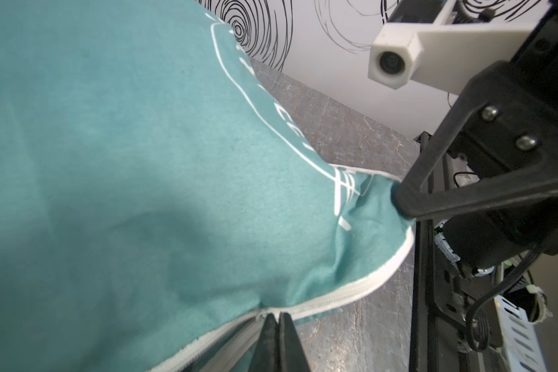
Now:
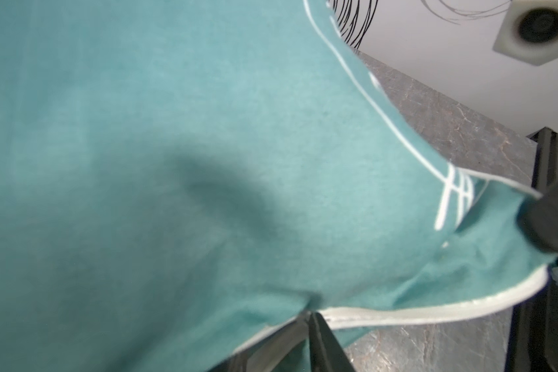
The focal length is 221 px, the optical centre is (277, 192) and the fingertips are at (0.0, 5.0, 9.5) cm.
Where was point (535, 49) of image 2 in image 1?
[392, 78]
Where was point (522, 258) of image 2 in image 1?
[398, 225]
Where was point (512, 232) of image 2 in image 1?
[390, 209]
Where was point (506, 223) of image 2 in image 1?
[385, 203]
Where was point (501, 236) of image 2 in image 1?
[384, 213]
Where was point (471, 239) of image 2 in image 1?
[364, 219]
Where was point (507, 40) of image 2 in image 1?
[375, 71]
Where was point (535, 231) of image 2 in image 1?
[400, 206]
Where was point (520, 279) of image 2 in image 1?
[402, 241]
